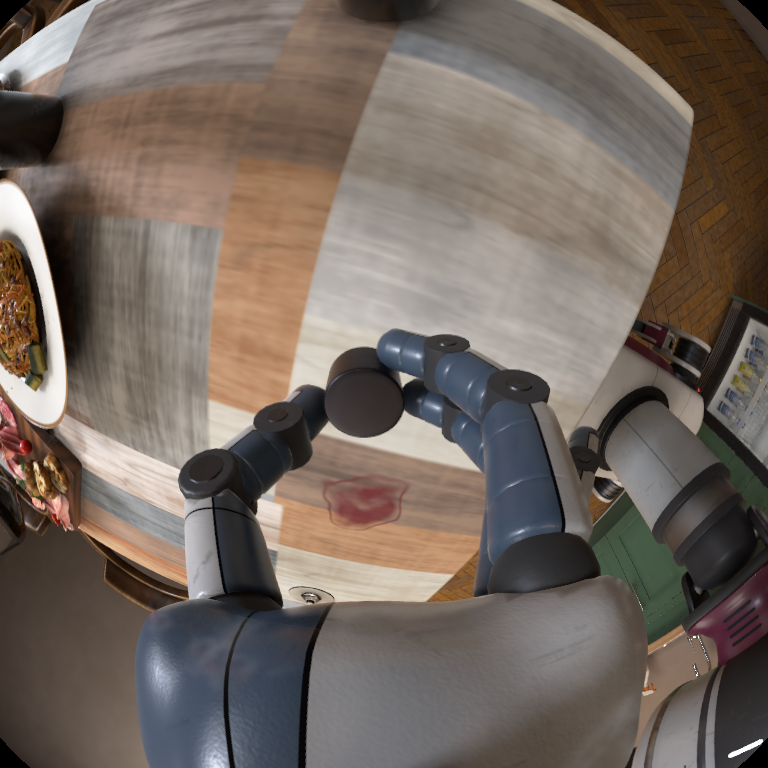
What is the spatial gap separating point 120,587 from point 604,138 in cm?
132.8

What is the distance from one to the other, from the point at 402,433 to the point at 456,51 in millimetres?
285

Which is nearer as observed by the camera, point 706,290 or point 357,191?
point 357,191

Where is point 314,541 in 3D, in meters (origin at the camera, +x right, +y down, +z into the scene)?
(-0.080, 0.182, 0.327)

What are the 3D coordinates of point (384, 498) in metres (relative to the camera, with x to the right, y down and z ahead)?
(0.000, 0.109, 0.285)

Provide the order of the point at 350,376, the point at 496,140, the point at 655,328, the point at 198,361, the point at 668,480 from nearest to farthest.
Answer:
the point at 350,376 → the point at 496,140 → the point at 198,361 → the point at 668,480 → the point at 655,328

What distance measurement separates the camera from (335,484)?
0.910ft

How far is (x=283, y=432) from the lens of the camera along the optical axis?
0.103m

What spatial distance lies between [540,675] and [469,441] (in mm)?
85

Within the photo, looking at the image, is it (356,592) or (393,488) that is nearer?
(393,488)

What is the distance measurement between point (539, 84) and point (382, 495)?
35.8 cm

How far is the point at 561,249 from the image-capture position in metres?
0.177

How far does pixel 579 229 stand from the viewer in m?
0.169

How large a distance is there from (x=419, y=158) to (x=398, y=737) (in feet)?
0.716

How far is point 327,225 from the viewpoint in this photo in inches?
6.93

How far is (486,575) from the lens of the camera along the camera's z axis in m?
0.058

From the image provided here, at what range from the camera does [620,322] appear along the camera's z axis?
0.198m

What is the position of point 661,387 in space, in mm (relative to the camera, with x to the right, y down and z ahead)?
(522, 7, 430)

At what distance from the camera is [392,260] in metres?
0.186

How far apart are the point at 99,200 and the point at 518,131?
1.050 ft

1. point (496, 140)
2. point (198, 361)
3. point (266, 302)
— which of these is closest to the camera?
point (496, 140)

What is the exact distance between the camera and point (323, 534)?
31.9 cm

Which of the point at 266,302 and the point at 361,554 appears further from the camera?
the point at 361,554
